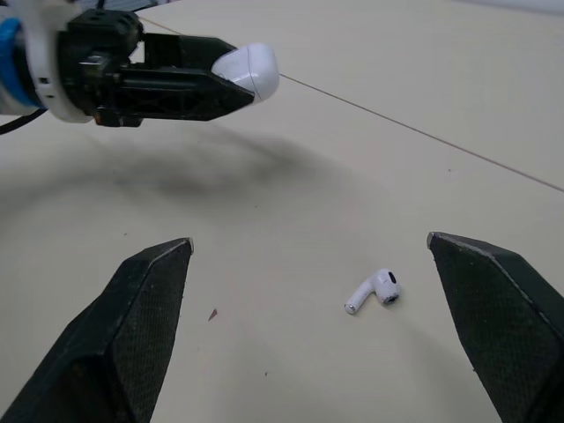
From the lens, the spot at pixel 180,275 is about 0.093 meters away.
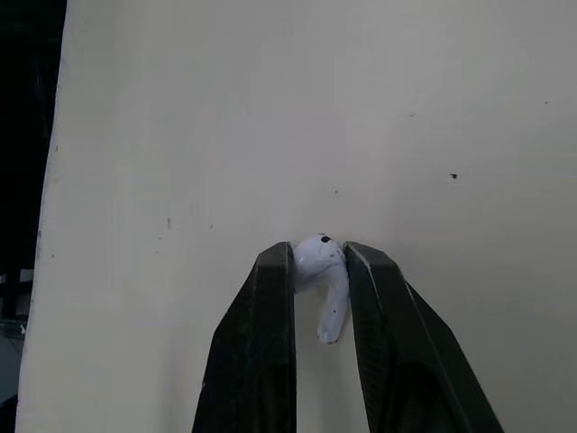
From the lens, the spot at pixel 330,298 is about 0.097 meters away.
